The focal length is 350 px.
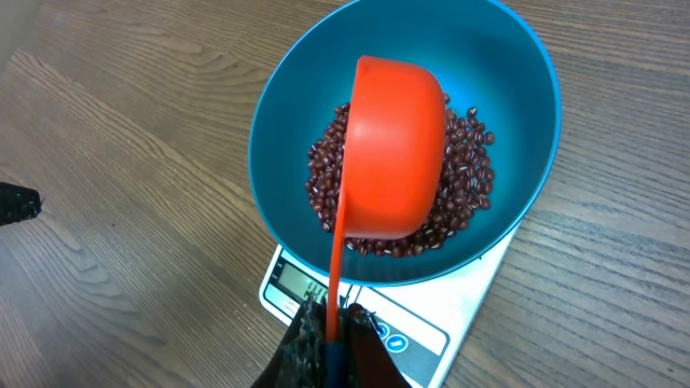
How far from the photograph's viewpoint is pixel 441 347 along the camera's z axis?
8.67 inches

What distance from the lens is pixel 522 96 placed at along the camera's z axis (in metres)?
0.184

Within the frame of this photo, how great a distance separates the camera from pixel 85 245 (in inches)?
16.54

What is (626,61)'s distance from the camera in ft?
0.776

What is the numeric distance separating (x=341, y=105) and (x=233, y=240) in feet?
0.548

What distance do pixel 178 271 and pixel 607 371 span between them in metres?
0.353

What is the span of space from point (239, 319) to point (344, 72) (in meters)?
0.226

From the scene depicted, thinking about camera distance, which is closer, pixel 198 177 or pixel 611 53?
pixel 611 53

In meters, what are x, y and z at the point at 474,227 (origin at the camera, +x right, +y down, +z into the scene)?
(0.078, 0.021, 0.204)

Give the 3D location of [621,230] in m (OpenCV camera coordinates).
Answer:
(0.173, 0.023, 0.214)

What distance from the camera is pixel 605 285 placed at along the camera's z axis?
0.211m

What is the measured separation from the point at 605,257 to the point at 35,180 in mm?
675

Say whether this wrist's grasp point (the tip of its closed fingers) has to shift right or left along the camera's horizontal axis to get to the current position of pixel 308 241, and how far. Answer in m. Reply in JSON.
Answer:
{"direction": "left", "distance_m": 0.020}

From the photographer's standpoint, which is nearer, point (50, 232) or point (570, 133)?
point (570, 133)

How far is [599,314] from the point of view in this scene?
0.684ft

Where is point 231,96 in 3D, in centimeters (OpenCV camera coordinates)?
(-12.1, -10.5, 38.1)

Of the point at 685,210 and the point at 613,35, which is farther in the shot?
the point at 613,35

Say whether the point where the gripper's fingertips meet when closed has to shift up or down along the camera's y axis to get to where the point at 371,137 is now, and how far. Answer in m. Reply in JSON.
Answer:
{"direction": "up", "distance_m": 0.052}

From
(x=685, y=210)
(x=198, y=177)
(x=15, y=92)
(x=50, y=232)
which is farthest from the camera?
(x=15, y=92)

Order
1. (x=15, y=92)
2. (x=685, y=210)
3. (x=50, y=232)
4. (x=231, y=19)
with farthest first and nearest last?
(x=15, y=92)
(x=50, y=232)
(x=231, y=19)
(x=685, y=210)

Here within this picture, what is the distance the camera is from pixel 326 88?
0.250m

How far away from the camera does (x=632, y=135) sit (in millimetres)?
225

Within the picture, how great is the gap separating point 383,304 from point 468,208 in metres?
0.088

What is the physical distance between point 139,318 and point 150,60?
0.324 metres

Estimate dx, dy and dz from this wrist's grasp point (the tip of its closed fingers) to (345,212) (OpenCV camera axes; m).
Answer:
(0.001, -0.028, 0.018)

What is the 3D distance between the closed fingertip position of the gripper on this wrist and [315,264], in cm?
8.9

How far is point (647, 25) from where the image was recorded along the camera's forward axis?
237 mm
